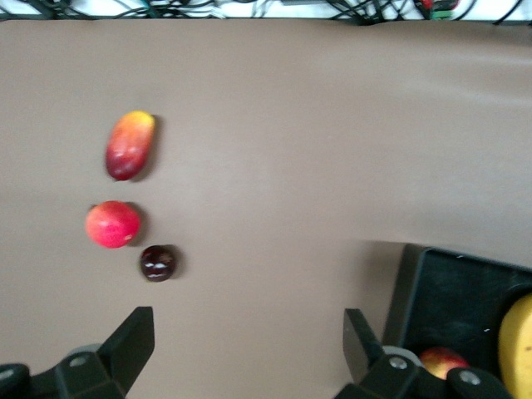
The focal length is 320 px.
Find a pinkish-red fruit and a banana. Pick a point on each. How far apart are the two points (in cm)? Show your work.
Pinkish-red fruit: pixel (111, 222), depth ≈ 50.4 cm
Banana: pixel (516, 327), depth ≈ 45.9 cm
Offset in the image plane ≈ 62.1 cm
Depth offset = 50.4 − 45.9 = 4.5 cm
Straight-line distance = √(offset in the image plane² + depth offset²) = √(62.1² + 4.5²) = 62.3 cm
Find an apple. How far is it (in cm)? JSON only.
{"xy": [438, 359], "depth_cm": 46.3}
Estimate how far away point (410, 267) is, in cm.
45.9
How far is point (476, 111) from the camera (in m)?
0.495
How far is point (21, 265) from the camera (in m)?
0.598
